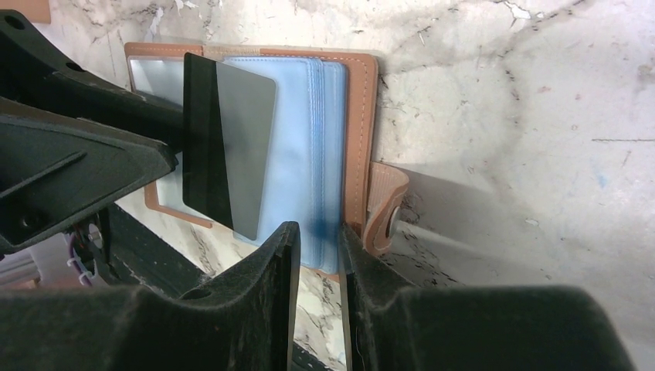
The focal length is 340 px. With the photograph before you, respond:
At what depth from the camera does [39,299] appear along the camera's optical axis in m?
0.03

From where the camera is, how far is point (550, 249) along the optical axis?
10.7 centimetres

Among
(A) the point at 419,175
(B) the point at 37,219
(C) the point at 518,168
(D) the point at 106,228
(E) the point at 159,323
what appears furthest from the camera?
(D) the point at 106,228

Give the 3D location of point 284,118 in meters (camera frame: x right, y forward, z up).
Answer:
(-0.019, 0.144, 0.030)

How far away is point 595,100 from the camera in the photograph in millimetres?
90

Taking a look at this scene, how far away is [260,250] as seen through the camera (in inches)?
4.26

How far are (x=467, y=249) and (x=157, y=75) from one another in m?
0.19

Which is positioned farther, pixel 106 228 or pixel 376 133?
pixel 106 228

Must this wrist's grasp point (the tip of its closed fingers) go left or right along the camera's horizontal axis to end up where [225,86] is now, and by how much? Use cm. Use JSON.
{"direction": "left", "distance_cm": 4.3}

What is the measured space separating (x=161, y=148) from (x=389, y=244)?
0.10m

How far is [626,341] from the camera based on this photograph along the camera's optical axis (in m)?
0.10

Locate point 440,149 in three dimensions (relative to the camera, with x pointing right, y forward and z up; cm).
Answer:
(4.0, 11.9, 1.4)

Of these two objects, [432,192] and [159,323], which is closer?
[159,323]

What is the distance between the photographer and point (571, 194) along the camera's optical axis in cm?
10.0

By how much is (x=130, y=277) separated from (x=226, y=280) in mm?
311

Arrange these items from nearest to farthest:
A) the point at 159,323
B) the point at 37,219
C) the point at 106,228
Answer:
the point at 159,323 < the point at 37,219 < the point at 106,228

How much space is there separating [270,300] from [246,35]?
129 millimetres

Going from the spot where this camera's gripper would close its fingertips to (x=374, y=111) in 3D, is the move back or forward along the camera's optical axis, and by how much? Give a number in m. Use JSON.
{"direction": "back", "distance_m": 0.021}

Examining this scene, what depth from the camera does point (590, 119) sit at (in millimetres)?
92

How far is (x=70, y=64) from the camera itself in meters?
0.18

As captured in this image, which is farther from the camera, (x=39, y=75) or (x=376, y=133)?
(x=39, y=75)

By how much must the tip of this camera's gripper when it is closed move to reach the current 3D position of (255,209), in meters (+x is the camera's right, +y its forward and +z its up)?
(-0.032, 0.021, 0.008)

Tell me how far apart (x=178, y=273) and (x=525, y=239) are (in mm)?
256

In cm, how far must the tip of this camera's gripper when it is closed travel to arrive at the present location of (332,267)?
2.2

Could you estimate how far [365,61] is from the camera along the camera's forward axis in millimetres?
124

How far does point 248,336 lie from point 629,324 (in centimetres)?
11.3

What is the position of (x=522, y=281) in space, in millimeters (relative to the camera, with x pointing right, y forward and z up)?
(67, 115, -32)
